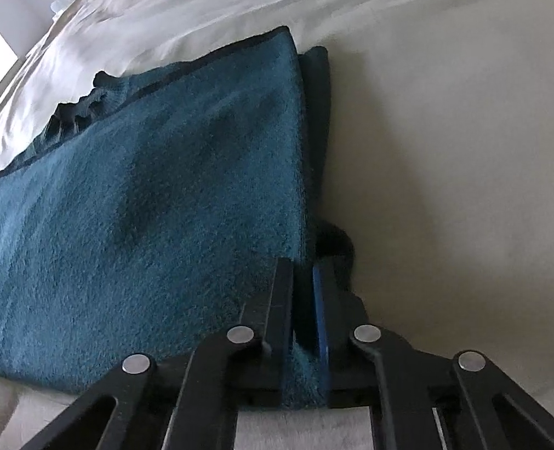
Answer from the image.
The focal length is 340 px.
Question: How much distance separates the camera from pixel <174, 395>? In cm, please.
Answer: Roughly 7.0 cm.

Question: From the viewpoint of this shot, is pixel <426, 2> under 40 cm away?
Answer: yep

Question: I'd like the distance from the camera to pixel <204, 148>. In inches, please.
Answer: Maybe 9.0 in.

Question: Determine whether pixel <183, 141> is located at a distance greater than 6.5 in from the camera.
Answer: yep

